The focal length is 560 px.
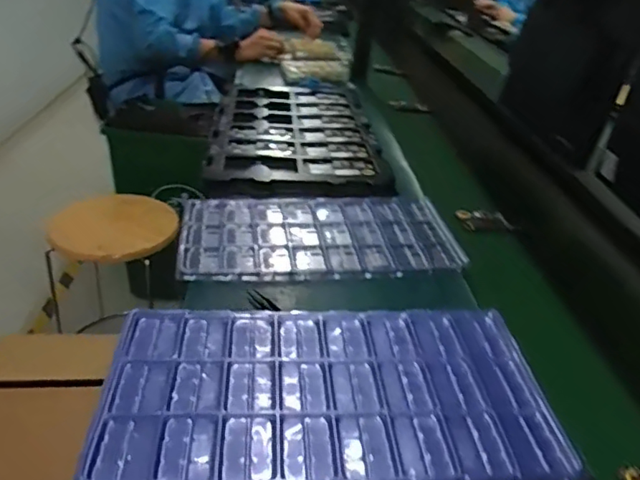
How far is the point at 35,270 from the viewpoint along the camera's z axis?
5.558 ft

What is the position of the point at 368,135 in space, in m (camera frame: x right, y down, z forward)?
(0.102, -0.219, 1.161)

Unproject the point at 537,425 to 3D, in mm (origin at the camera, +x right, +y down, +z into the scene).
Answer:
(188, 161, 481)

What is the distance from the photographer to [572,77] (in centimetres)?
103.6

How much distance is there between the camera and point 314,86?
1472 millimetres

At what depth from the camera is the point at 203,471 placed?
0.415 meters

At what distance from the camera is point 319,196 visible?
0.917 metres

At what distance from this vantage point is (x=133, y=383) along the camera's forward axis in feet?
1.604

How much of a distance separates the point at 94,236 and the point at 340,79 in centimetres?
76.5

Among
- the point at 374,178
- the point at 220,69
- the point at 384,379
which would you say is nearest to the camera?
the point at 384,379

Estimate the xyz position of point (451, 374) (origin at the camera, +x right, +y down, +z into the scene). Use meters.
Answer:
(0.124, 0.127, 0.527)

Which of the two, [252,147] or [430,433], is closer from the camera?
[430,433]

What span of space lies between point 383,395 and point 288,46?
155.6cm

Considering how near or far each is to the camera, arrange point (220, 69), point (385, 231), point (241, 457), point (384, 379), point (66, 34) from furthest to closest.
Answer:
point (66, 34), point (220, 69), point (385, 231), point (384, 379), point (241, 457)

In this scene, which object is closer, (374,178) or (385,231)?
(385,231)

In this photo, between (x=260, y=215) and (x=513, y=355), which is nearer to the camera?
(x=513, y=355)

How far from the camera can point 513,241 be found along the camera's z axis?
0.856 m

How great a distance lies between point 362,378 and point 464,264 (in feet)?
1.015

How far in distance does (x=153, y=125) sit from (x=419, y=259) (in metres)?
0.980

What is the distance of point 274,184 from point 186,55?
93.5 cm

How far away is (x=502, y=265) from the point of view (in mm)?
785

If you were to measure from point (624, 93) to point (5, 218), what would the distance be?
5.260 feet

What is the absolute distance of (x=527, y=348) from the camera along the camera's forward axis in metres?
0.673
